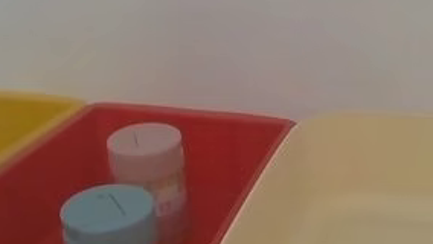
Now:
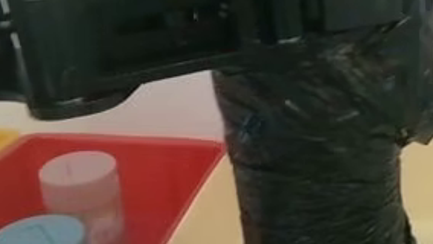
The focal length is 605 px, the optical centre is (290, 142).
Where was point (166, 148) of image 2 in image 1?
[230, 123]
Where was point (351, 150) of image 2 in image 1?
moved
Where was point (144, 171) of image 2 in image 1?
[207, 145]
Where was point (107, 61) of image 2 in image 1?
moved
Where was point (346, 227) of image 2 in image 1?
moved
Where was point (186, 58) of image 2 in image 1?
moved
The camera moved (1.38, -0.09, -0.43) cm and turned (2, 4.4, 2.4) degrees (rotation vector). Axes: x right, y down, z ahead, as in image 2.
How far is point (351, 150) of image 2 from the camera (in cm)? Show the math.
Match in image 1: it moved, so can't triangulate
Estimated depth: about 14.9 cm
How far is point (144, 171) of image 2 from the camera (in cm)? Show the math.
Match in image 1: (207, 145)
Lens distortion: small
Without the rotation = (207, 145) rotated by (-2, -4.4, -2.4) degrees = (160, 171)
Shift in x = 160 - 144 = 16 px
Pixels from centre = 160 - 290 = -130 px
Depth = (focal length * move right - pixels from centre * move ahead) / shift = (605 * 1.38 - (-130) * (-0.43)) / 16 = (834.9 - 55.9) / 16 = 779 / 16 = 48.7 cm
